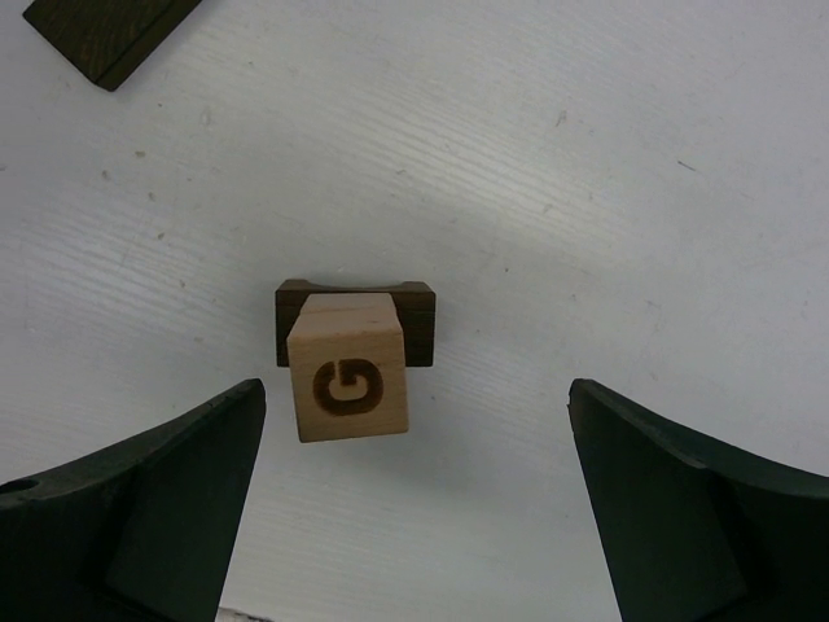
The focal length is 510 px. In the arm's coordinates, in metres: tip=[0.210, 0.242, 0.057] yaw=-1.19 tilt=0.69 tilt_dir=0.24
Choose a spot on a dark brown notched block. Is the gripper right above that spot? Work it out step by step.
Dark brown notched block: at (419, 319)
Where the gripper would land: (407, 344)
Offset right in the picture ≈ 0.005 m
Offset up in the picture ≈ 0.010 m
Picture right, in the arm's axes = (cos(yaw), sin(yaw)) = (cos(-1.19), sin(-1.19)) = (0.372, -0.928)
Picture up, in the arm's axes = (-sin(yaw), cos(yaw)) = (0.928, 0.372)
Move = offset right × picture right + offset up × picture up = 0.005 × (0.372, -0.928) + 0.010 × (0.928, 0.372) = (0.011, -0.001) m
Target = tip + move = (0.210, 0.242) + (0.011, -0.001) = (0.221, 0.241) m
Distance to move = √(0.011² + (-0.001)²) = 0.011 m
Lined up (within 0.02 m)? 0.011 < 0.02, so yes
